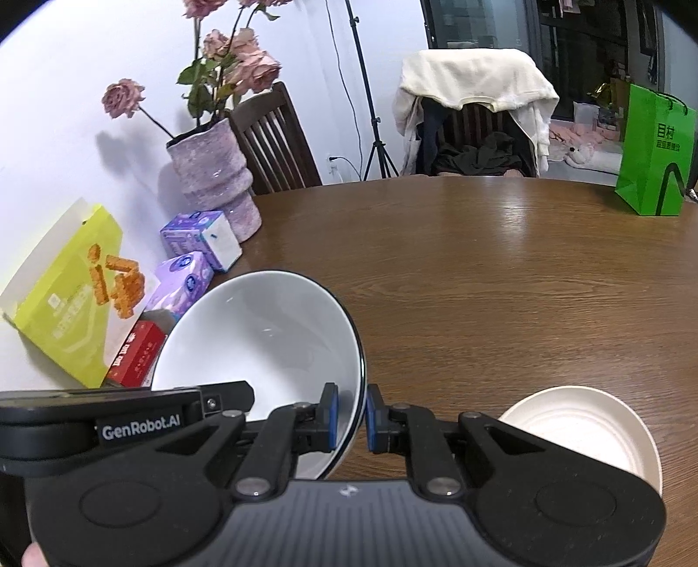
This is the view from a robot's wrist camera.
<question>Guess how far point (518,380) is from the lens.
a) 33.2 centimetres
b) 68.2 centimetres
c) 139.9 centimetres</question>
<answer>a</answer>
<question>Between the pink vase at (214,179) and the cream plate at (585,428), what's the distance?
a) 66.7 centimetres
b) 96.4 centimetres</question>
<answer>a</answer>
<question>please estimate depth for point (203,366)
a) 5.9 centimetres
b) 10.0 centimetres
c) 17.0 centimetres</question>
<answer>c</answer>
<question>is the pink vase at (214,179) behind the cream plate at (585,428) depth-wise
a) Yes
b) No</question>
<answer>a</answer>
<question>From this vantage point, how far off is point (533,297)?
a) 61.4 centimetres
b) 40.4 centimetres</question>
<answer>b</answer>
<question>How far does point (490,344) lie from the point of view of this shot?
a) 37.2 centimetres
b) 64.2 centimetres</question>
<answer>a</answer>
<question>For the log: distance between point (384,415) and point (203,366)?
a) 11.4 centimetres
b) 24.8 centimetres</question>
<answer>a</answer>
